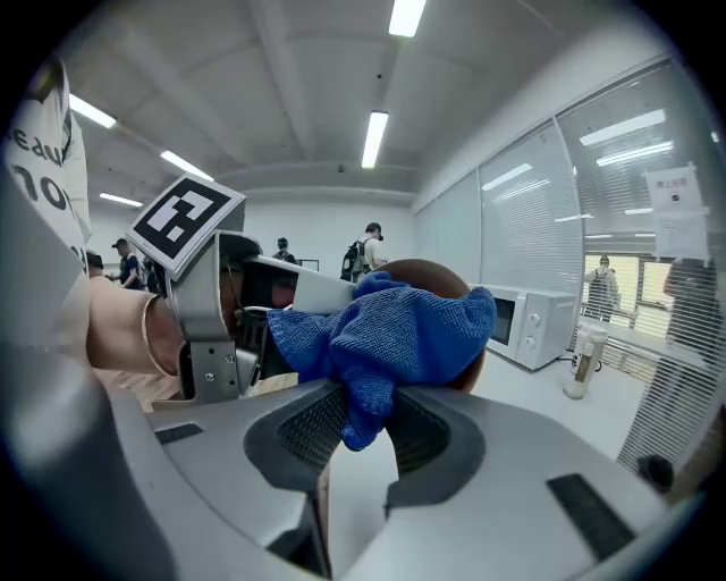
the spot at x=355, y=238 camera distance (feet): 11.4
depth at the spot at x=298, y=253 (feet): 11.1
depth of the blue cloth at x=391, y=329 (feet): 0.3
